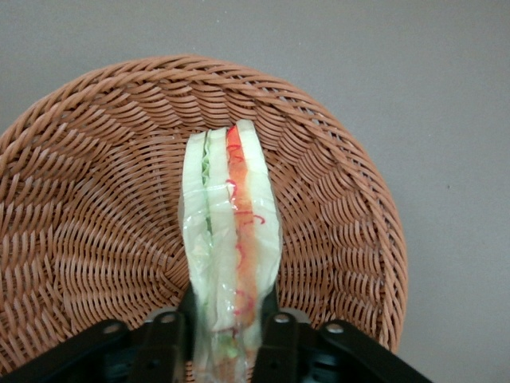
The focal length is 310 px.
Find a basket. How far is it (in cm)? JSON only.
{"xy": [88, 207], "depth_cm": 23.6}
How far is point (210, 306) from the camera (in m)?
0.13
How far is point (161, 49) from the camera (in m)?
0.24
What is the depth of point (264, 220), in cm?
15.0
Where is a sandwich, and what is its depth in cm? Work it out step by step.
Pixel: (232, 240)
Edge pixels: (186, 256), (281, 247)
Size in pixels = sqrt((281 - 186)^2 + (256 - 247)^2) = 95 px
Real size: about 4.5 cm
Depth = focal length * real size / size in pixels = 310 * 4.5 / 95 = 14.7 cm
